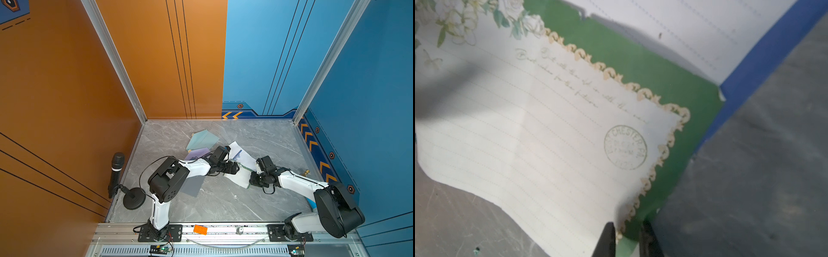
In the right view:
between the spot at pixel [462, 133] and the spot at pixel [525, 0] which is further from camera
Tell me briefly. Farther: the spot at pixel [462, 133]
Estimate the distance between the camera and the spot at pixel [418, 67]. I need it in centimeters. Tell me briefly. The depth is 12.5 cm.
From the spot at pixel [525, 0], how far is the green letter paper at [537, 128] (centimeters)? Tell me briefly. Just about 5.8 cm.
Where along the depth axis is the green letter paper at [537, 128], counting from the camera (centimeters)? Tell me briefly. I'd say 11.2 cm.
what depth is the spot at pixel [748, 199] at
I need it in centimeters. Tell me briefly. Depth: 7.9 cm.
